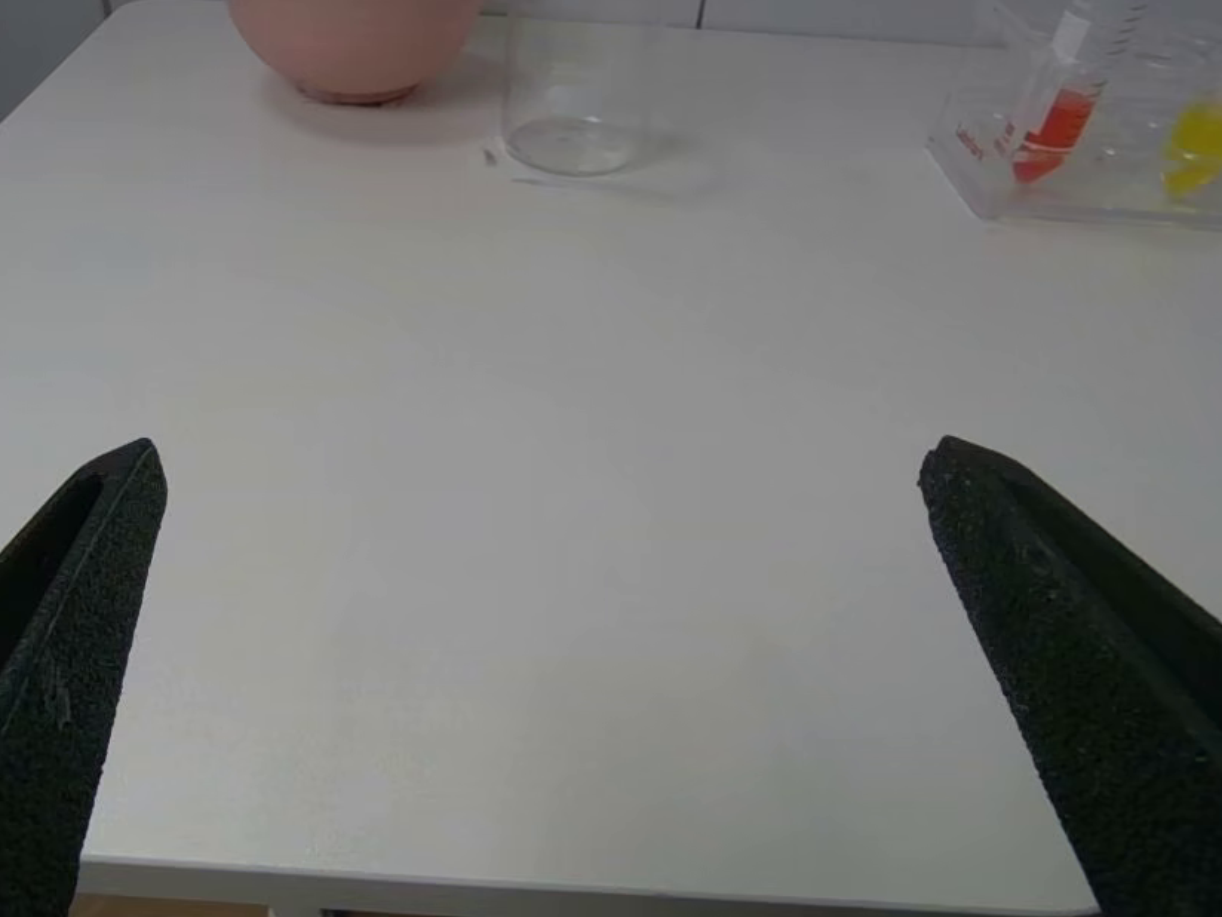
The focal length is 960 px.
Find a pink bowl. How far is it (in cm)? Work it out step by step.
Location: (361, 31)
Edge pixels: (243, 37), (464, 37)
Apparent size = 464 - 243 = 221 px
Real size ~ 11.4 cm
Depth = focal length * real size / apparent size = 960 * 11.4 / 221 = 49.5 cm
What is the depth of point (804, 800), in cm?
23.5
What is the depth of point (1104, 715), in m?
0.085
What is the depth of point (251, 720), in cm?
24.6
